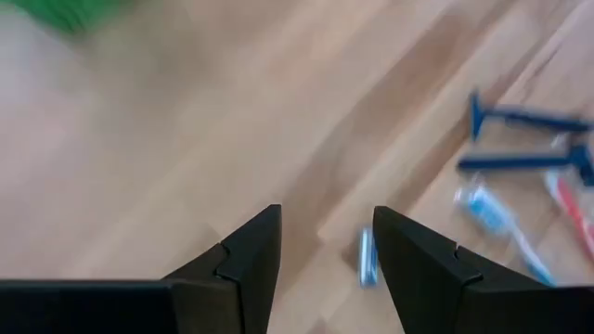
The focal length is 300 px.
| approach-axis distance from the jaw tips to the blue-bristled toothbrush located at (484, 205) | 11 cm |
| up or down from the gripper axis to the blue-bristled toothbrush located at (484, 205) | down |
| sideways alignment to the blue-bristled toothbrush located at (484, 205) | 13 cm to the right |
